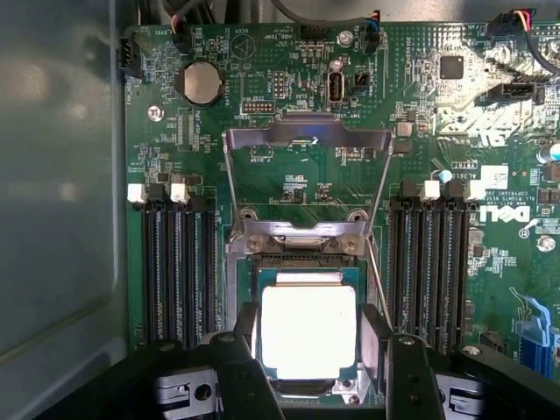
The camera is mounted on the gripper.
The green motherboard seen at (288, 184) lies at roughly 17.2 centimetres from the camera.
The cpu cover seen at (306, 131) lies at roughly 11.7 centimetres from the camera.
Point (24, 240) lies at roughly 11.4 centimetres from the camera.
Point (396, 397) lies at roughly 7.4 centimetres from the camera.
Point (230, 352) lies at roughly 9.7 centimetres from the camera.
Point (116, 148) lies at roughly 17.0 centimetres from the camera.
